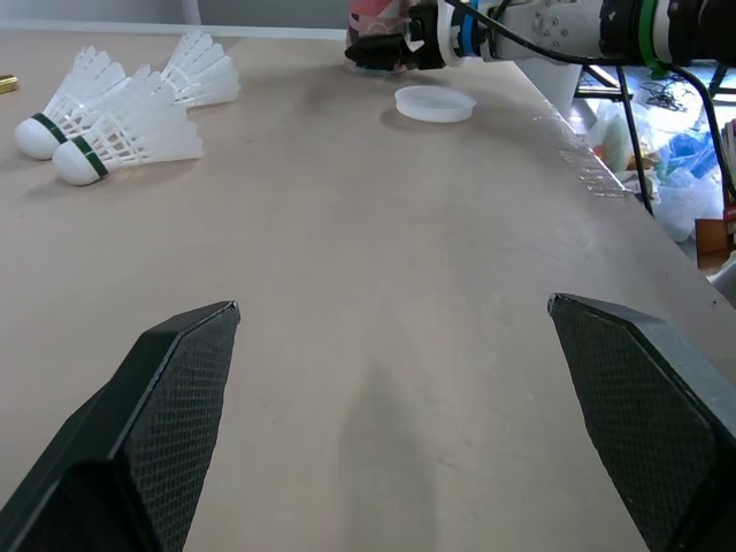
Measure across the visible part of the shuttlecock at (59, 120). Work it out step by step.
Real size ≈ 8.2 cm
Edge pixels: (30, 156), (109, 61)
Apparent size = √((109 − 30)² + (156 − 61)²) = 124 px
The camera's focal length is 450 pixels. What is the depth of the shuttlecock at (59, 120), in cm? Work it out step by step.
Distance = focal length × real size ÷ apparent size = 450 × 8.2 ÷ 124 = 29.8 cm
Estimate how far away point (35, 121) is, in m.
0.282
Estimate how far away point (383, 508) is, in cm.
12.3
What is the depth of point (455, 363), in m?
0.165
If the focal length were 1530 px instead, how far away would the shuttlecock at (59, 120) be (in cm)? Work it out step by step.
Distance = focal length × real size ÷ apparent size = 1530 × 8.2 ÷ 124 = 101.2 cm
